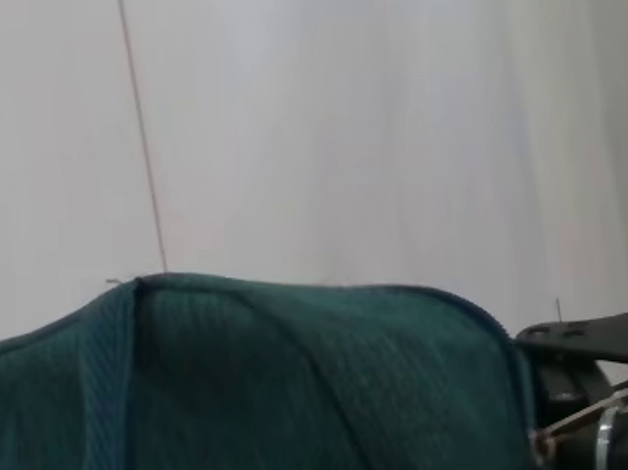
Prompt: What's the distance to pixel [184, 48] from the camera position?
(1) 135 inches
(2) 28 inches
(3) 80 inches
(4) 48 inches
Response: 2

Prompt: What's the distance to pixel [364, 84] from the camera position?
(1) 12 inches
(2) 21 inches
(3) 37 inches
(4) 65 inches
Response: 3

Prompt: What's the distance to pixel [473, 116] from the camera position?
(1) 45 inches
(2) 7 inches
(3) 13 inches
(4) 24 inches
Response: 1

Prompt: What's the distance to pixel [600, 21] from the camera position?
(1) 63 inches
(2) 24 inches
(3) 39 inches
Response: 1

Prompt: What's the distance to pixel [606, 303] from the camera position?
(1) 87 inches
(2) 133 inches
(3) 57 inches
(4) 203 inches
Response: 3

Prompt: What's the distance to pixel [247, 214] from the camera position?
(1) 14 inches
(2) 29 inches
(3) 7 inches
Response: 2

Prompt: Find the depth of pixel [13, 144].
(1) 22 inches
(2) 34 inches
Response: 1

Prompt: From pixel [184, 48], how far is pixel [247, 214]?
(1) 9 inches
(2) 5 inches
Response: 2

